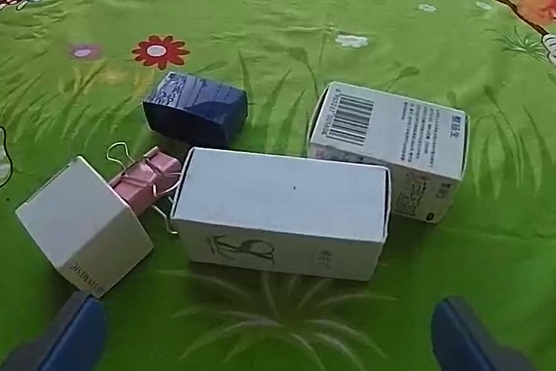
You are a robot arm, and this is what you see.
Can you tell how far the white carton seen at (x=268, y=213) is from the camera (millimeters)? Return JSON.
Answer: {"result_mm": 174}
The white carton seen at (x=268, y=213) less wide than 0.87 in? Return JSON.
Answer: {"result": false}
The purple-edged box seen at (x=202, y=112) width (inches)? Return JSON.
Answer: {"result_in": 1.4}
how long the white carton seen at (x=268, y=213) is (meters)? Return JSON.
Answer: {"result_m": 0.083}
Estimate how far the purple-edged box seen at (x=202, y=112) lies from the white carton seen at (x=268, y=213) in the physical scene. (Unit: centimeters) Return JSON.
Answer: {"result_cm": 7.5}
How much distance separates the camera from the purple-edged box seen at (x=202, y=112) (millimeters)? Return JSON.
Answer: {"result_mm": 224}
